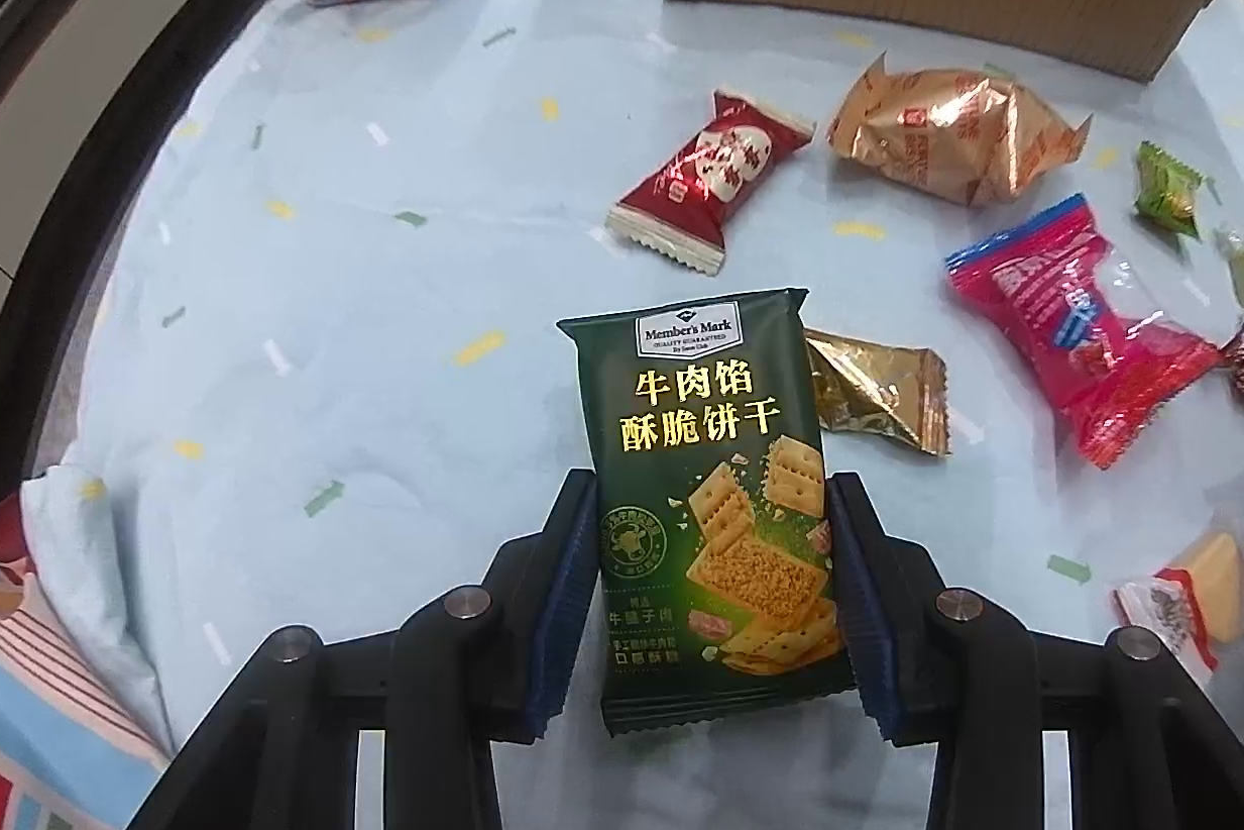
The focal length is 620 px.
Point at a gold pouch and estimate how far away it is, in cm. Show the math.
Position in the image: (875, 392)
Edges: (869, 434), (885, 346)
Size in pixels = sqrt((885 - 869)^2 + (434 - 346)^2) = 89 px
True size: about 2.3 cm
Distance = focal length * true size / size in pixels = 620 * 2.3 / 89 = 16.0 cm
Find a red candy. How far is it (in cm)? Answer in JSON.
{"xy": [715, 170], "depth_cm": 17.0}
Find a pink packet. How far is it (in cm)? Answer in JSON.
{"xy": [1071, 321], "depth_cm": 14.1}
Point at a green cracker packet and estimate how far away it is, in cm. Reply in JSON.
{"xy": [710, 493], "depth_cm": 11.0}
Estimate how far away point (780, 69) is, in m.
0.214
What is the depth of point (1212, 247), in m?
0.183
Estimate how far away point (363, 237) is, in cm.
18.3
